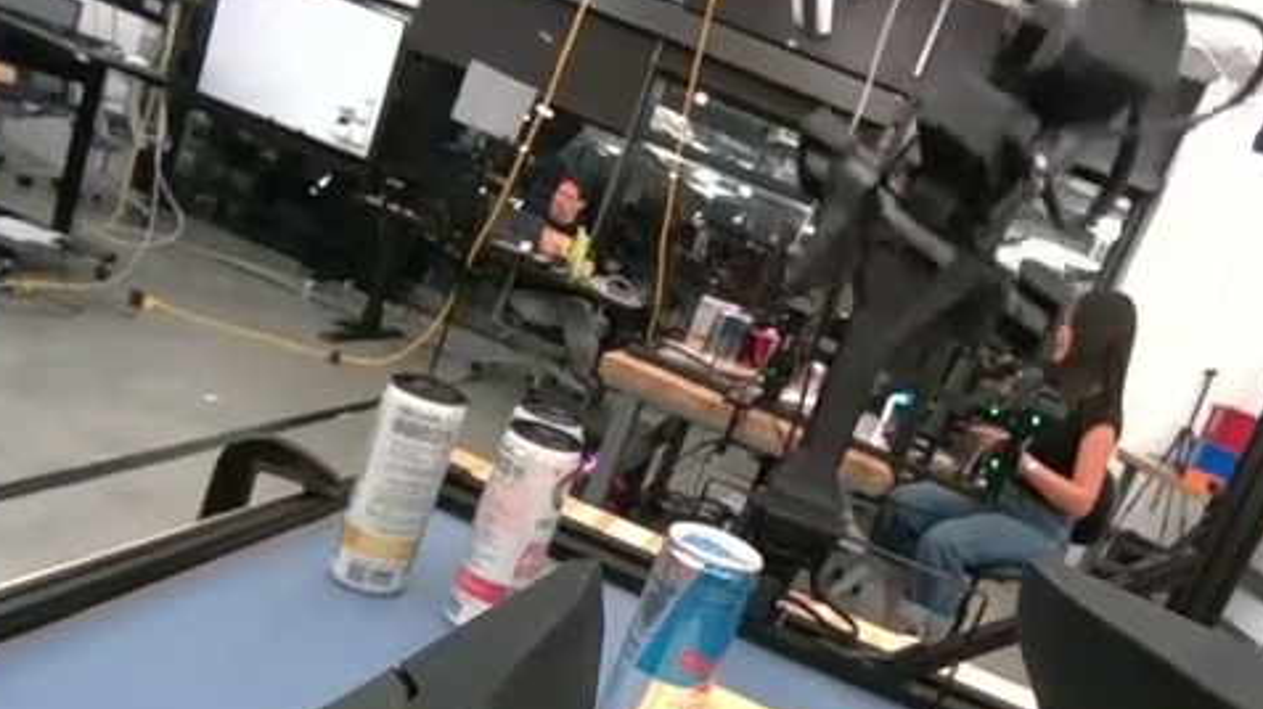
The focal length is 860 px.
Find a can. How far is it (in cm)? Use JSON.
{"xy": [673, 652], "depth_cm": 41.8}
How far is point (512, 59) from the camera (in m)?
4.222
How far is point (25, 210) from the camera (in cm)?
369.2
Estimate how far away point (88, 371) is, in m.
2.877
